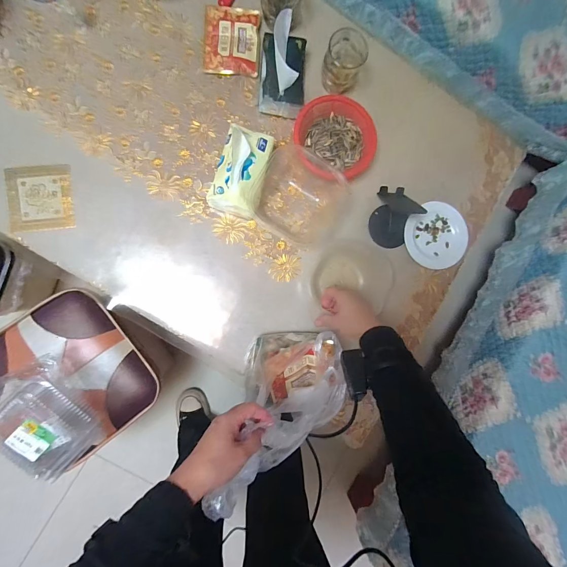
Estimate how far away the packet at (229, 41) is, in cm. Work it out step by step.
Endpoints: (232, 7), (232, 75)
Actual size ≈ 14.1 cm
Size in pixels = 75 - 7 = 68 px
Focal length ≈ 310 px
Depth = focal length * actual size / size in pixels = 310 * 14.1 / 68 = 64.3 cm
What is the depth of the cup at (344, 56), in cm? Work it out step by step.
Endpoints: (354, 27), (334, 94)
Actual size ≈ 14.0 cm
Size in pixels = sqrt((354 - 334)^2 + (94 - 27)^2) = 70 px
Depth = focal length * actual size / size in pixels = 310 * 14.0 / 70 = 62.0 cm
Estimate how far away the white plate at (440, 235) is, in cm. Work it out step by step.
Endpoints: (436, 201), (436, 270)
Actual size ≈ 15.3 cm
Size in pixels = 270 - 201 = 69 px
Depth = focal length * actual size / size in pixels = 310 * 15.3 / 69 = 68.7 cm
